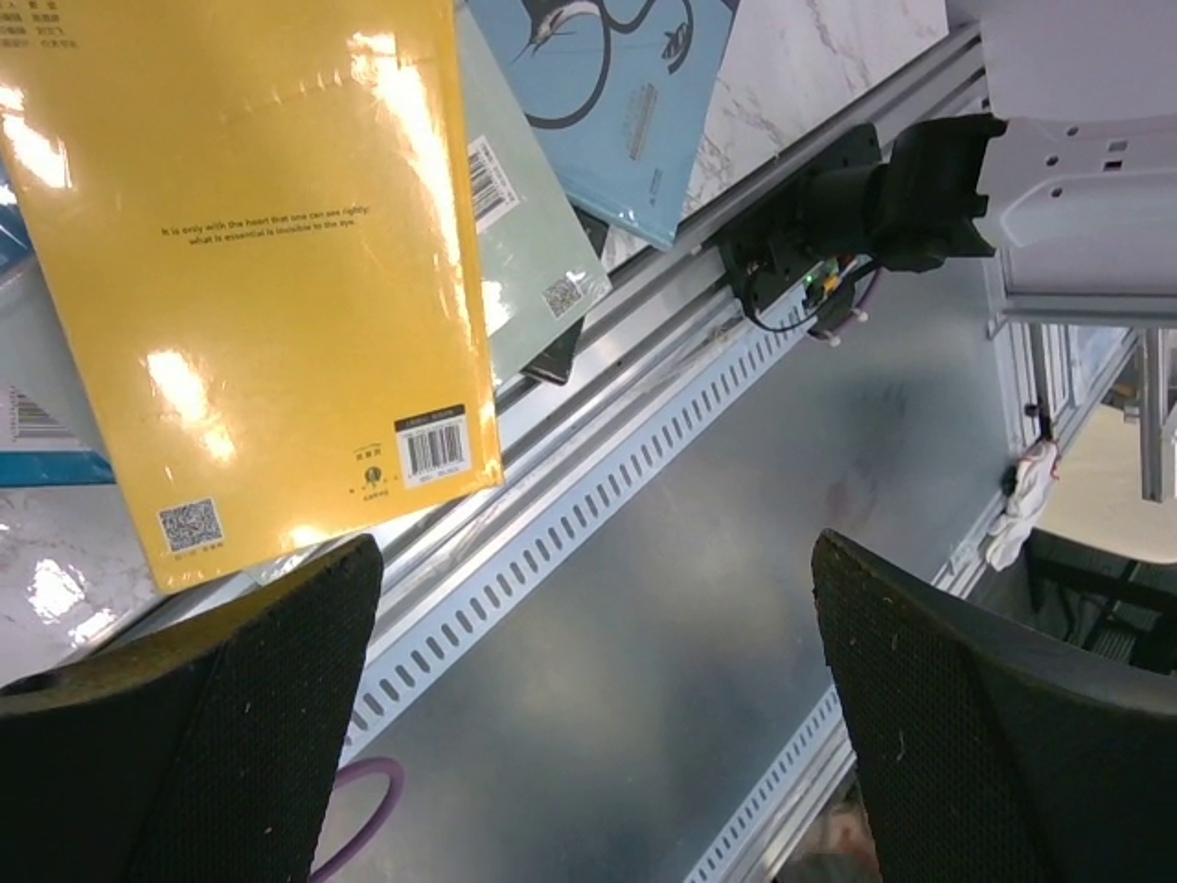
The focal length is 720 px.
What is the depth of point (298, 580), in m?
0.110
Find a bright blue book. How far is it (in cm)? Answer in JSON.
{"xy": [611, 78], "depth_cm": 38.8}
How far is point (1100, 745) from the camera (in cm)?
6.1
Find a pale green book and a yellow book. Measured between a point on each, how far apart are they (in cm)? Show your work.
Pale green book: pixel (545, 276), depth ≈ 34.1 cm
Yellow book: pixel (243, 173), depth ≈ 24.3 cm
Offset in the image plane ≈ 9.6 cm
Depth offset = 34.1 − 24.3 = 9.8 cm
Straight-line distance = √(offset in the image plane² + depth offset²) = √(9.6² + 9.8²) = 13.7 cm
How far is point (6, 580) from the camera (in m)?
0.288
